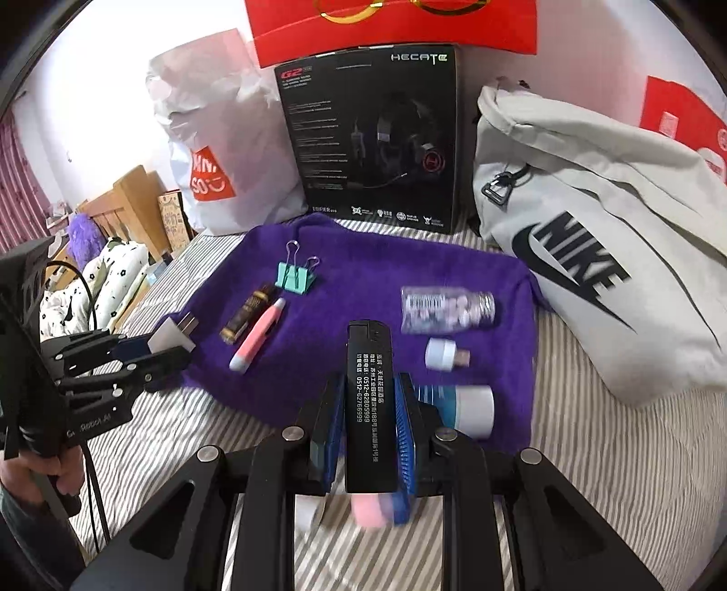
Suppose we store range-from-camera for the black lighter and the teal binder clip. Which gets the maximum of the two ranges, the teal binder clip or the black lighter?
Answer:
The teal binder clip.
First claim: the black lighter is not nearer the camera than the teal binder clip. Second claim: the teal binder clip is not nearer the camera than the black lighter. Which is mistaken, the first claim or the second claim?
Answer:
The first claim.
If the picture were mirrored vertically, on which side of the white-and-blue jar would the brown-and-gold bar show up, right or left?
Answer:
Left.
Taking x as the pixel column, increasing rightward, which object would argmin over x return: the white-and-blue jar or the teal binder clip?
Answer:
The teal binder clip.
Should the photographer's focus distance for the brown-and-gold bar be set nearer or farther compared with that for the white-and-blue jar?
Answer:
Farther.
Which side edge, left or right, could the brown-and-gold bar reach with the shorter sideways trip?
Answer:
Left.
